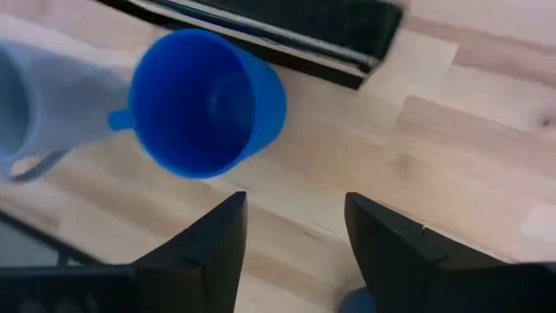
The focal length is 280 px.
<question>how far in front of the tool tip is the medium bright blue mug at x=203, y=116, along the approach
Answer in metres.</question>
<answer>Around 0.146m to go.</answer>
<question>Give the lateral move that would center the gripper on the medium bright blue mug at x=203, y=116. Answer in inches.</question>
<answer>Around 2.9in to the left.</answer>
